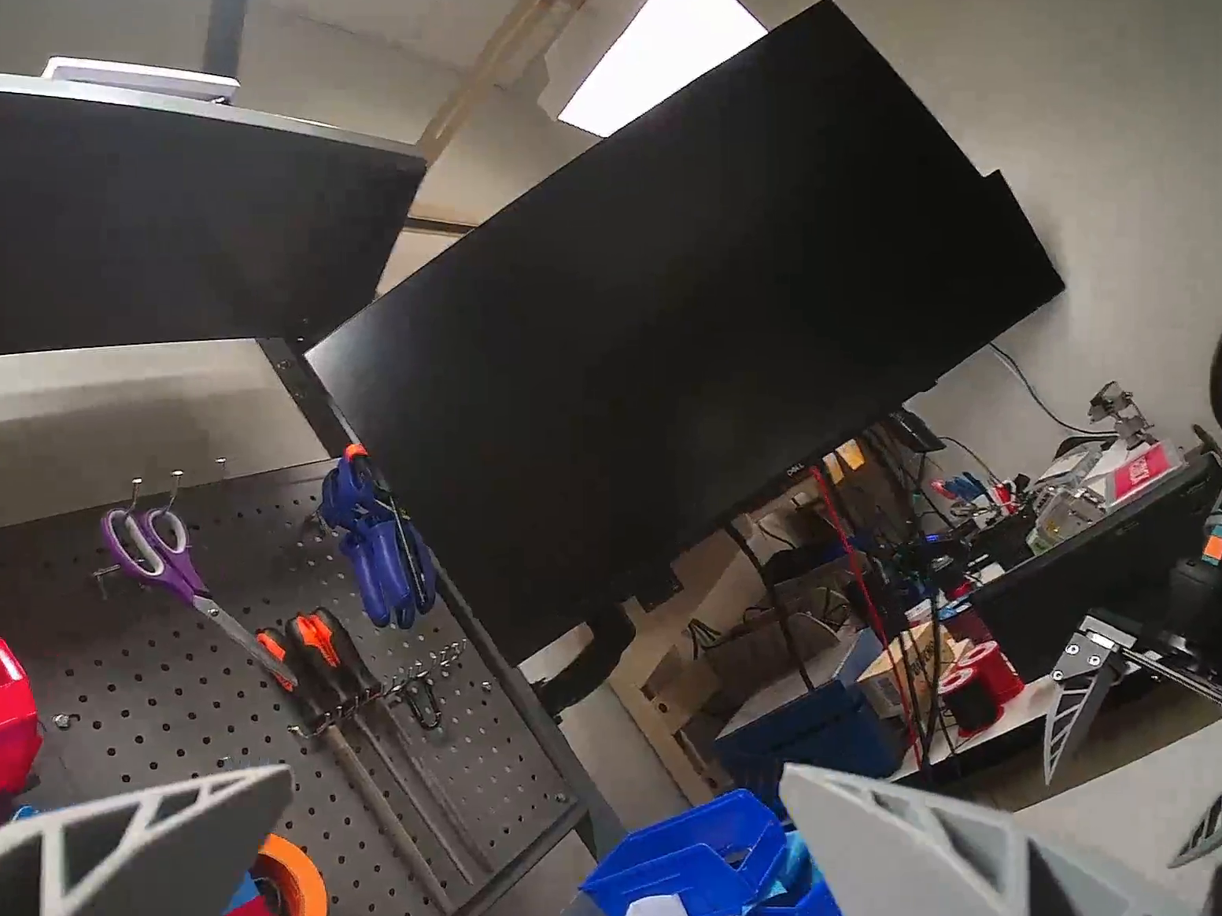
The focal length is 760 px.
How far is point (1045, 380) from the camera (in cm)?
193.3
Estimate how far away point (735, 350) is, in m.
0.663
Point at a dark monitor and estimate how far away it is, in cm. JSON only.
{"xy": [783, 251], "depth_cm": 65.7}
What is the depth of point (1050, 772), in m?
0.427
